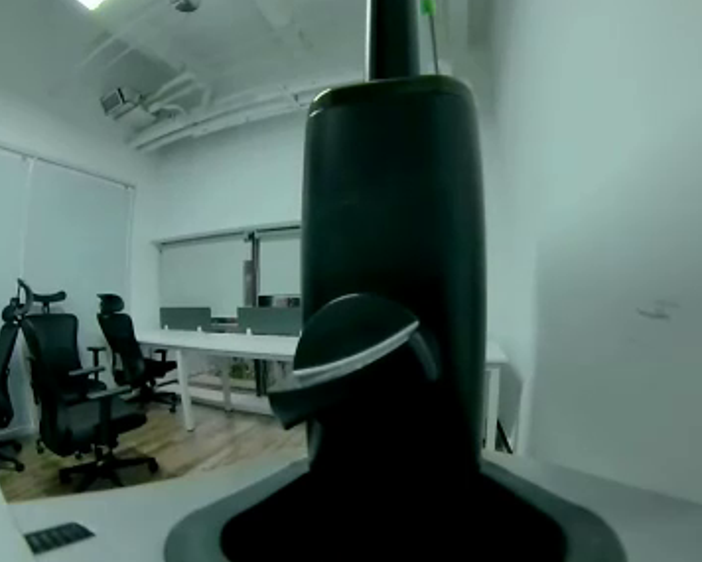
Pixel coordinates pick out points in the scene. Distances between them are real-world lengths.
[request] how far away is the point at (578, 424) from the point at (194, 154)
Reply in plain English.
[reply] Looks like 13.4 feet.
[request] Depth of the point at (152, 168) from the viewer? Reply in plain English.
[reply] I'd estimate 10.9 feet.
[request] Which is further into the scene, the point at (543, 231) or the point at (194, 154)? Reply in plain English.
[reply] The point at (194, 154) is the farther one.
[request] How far does the camera sit from the point at (578, 424)? Reply in plain English.
[reply] 2.5 feet from the camera.
[request] Find the depth of the point at (178, 194). Reply in plain English.
[reply] The depth is 10.7 feet.
